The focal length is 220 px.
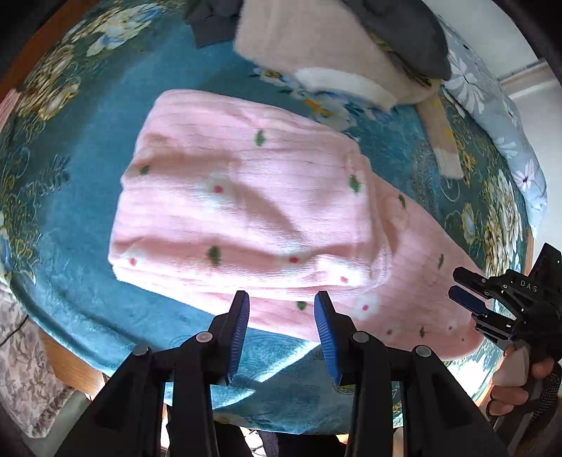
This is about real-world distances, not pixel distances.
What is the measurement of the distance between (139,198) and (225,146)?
87mm

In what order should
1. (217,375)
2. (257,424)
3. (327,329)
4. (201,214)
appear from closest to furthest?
(217,375)
(327,329)
(201,214)
(257,424)

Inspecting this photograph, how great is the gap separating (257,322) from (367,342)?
0.399 feet

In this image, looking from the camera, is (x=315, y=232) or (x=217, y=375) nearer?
(x=217, y=375)

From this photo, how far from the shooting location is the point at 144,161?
0.150 metres

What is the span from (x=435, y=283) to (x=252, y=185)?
0.241m

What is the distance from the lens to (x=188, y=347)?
72 millimetres

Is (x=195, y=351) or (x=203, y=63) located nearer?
(x=195, y=351)

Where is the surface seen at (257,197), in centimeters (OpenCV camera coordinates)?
(-1.8, -3.4, 16.5)

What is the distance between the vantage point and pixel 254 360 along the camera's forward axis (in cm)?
21.4

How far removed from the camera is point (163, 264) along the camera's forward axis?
15.1 cm

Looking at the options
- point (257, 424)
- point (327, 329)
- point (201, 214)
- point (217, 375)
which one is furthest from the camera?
point (257, 424)

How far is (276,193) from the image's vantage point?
0.548 feet

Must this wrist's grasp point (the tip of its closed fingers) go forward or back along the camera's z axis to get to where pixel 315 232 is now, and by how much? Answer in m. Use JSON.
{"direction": "forward", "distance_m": 0.037}

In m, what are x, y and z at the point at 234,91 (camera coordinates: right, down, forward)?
(-0.058, -0.190, 0.222)

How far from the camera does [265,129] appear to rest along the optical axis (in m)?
0.172

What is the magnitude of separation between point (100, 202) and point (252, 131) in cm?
19.3

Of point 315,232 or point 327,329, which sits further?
point 315,232

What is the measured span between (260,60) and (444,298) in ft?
1.349

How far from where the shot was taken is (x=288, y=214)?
16.7 cm

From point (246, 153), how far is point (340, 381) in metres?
0.171

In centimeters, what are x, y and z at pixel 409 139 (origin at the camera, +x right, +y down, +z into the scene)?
(20.4, -16.1, 26.8)

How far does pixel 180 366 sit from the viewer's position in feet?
0.205

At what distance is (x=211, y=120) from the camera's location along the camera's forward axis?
16.5 cm

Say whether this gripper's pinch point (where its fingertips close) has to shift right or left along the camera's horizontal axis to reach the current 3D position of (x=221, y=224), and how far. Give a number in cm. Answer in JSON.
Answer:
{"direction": "left", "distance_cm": 4.5}

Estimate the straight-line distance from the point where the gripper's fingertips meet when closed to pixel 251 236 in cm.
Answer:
5.5

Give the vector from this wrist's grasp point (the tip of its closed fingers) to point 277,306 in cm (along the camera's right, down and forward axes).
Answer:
(-0.2, 2.3, 5.2)
